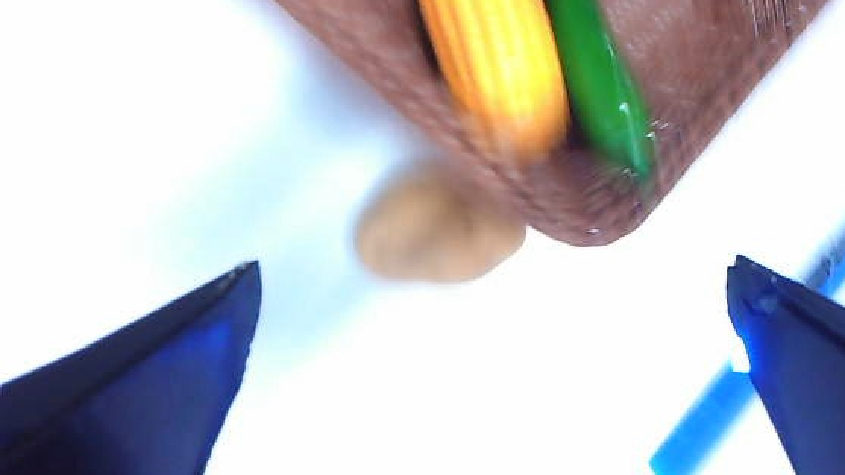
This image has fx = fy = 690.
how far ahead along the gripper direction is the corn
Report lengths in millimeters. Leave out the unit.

173

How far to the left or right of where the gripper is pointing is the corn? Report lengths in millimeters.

4 left

